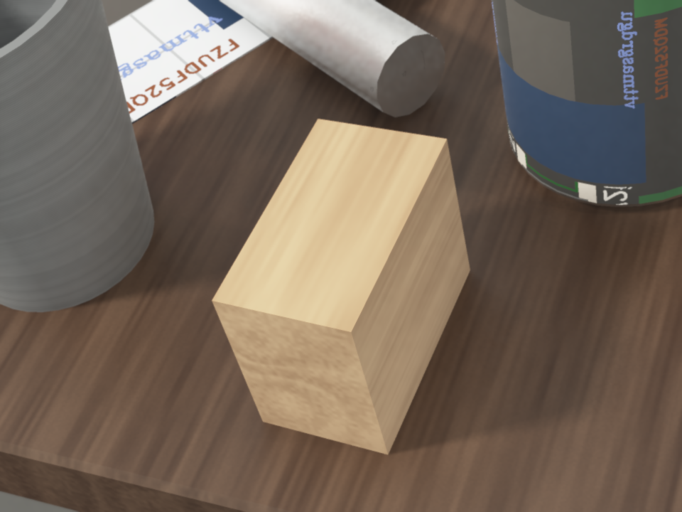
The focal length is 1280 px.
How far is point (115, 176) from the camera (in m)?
0.342
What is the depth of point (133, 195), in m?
0.355
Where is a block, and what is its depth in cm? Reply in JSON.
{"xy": [347, 283], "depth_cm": 28.3}
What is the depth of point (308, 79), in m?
0.408
